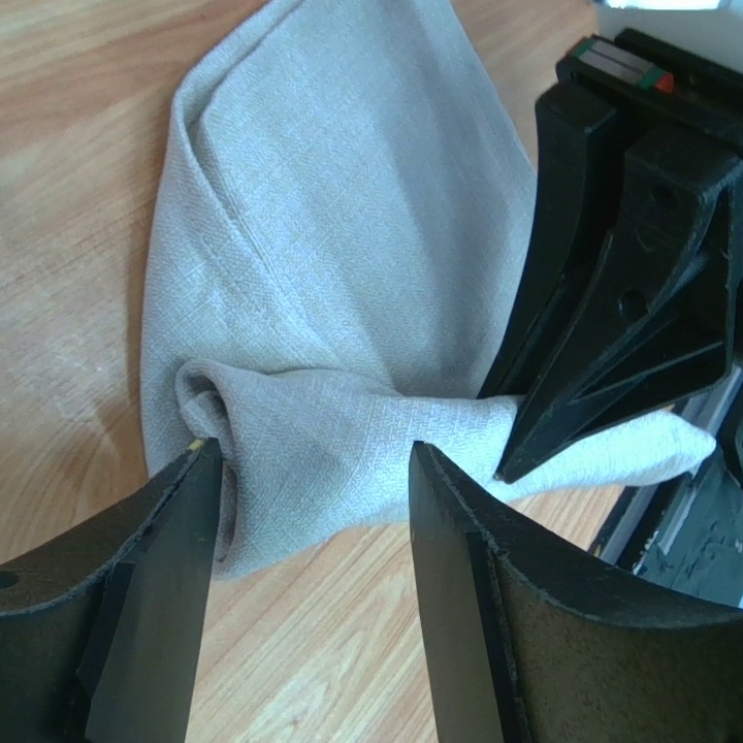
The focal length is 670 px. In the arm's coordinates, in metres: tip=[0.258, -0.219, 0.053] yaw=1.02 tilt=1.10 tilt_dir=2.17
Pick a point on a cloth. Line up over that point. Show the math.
Cloth: pixel (343, 220)
Going straight down, the gripper lands at: (254, 458)
Offset right in the image: about 0.046 m
Offset up in the image: about 0.075 m
Image right, in the arm's axes = (cos(yaw), sin(yaw)) = (cos(1.02), sin(1.02)) = (0.523, 0.852)
Image up, in the arm's axes = (-sin(yaw), cos(yaw)) = (-0.852, 0.523)
Move = offset right * image right + offset up * image up = 0.046 * (0.523, 0.852) + 0.075 * (-0.852, 0.523) = (-0.040, 0.078) m
Target = tip + move = (0.258, -0.219) + (-0.040, 0.078) = (0.218, -0.141) m
Length of the move = sqrt((-0.040)^2 + 0.078^2) = 0.088 m
Lined up already (within 0.02 m)? 0.088 >= 0.02, so no
